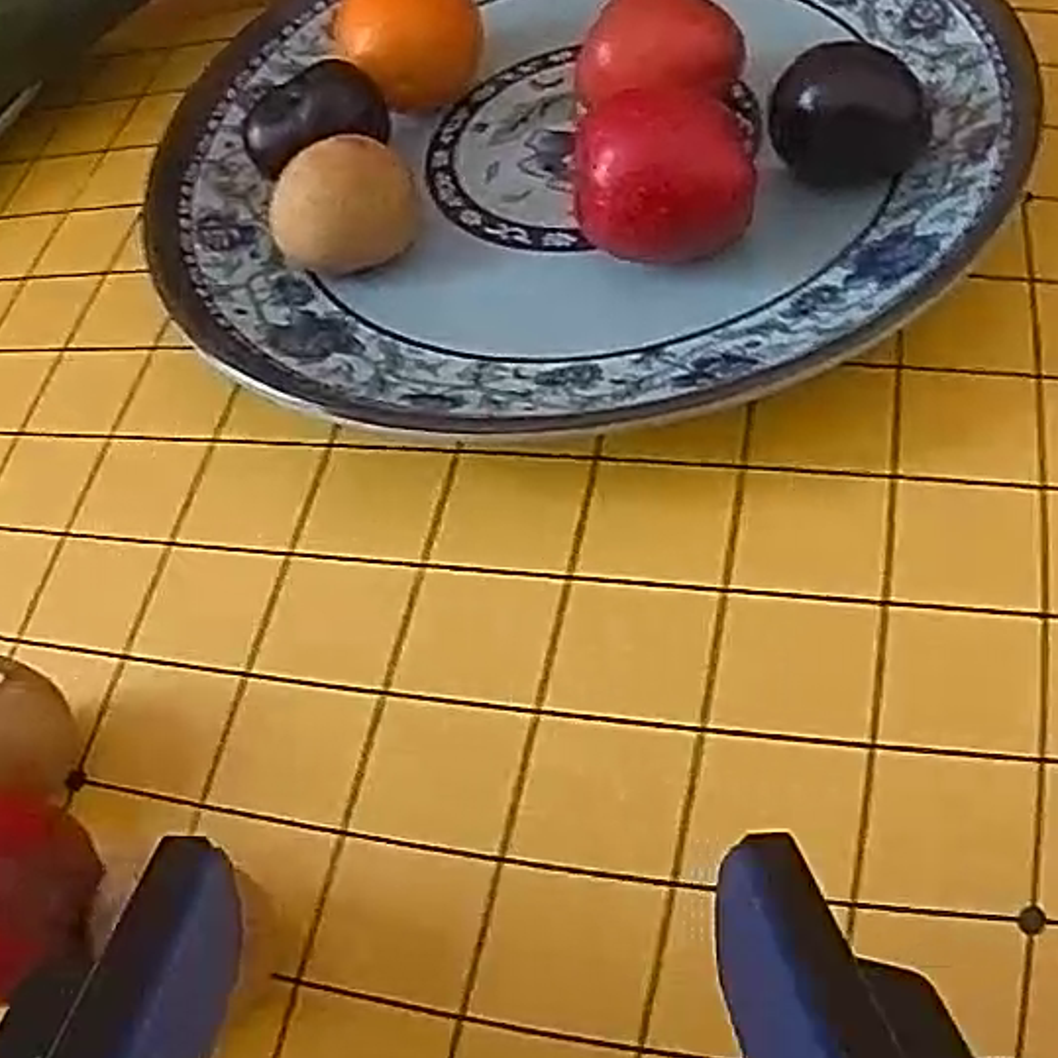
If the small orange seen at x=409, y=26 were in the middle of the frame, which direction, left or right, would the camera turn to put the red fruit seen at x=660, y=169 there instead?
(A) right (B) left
A

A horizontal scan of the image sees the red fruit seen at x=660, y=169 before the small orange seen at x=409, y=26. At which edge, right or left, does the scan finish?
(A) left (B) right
A

